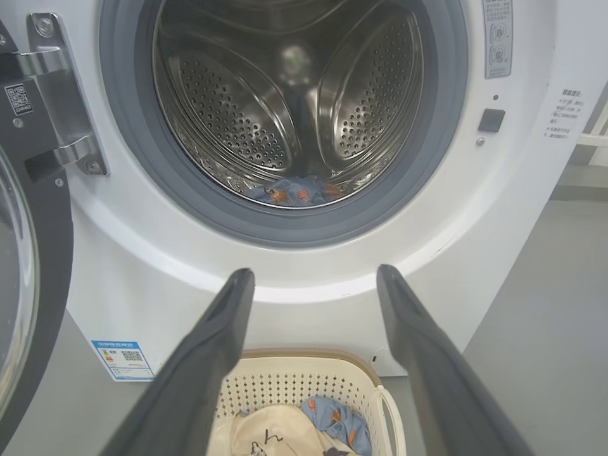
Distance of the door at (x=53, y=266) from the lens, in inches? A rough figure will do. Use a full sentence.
Measured from the camera, the door at (x=53, y=266) is 11 in away.
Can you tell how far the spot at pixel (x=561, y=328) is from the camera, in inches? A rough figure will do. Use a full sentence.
Measured from the camera, the spot at pixel (x=561, y=328) is 25 in away.
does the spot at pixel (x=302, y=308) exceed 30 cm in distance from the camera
yes
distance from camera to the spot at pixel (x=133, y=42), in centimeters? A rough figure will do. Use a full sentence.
Relative to the camera, the spot at pixel (x=133, y=42) sits at a depth of 25 cm.
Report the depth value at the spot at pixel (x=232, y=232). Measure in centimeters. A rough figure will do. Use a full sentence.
The z-distance from the camera to the spot at pixel (x=232, y=232) is 36 cm.
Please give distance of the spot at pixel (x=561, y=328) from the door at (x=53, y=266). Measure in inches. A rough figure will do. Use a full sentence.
distance from the spot at pixel (x=561, y=328) to the door at (x=53, y=266) is roughly 34 in
